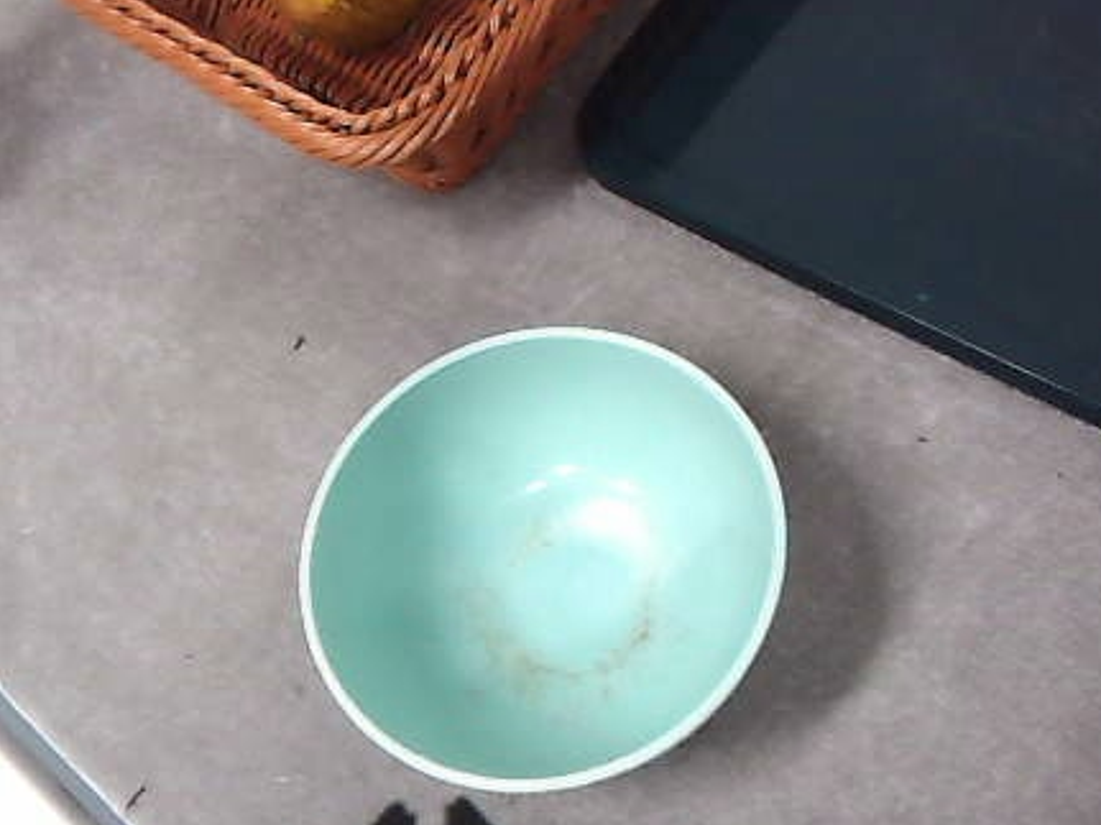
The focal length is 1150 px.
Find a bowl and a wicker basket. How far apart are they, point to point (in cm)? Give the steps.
Bowl: at (542, 542), depth: about 33.1 cm
Wicker basket: at (417, 108), depth: about 32.5 cm
Offset in the image plane: about 12.7 cm
Depth offset = 33.1 - 32.5 = 0.6 cm
Total distance = sqrt(offset in the image plane^2 + depth offset^2) = sqrt(12.7^2 + 0.6^2) = 12.7 cm
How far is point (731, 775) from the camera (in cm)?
29.9
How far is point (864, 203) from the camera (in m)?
0.33
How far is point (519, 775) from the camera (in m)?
0.25
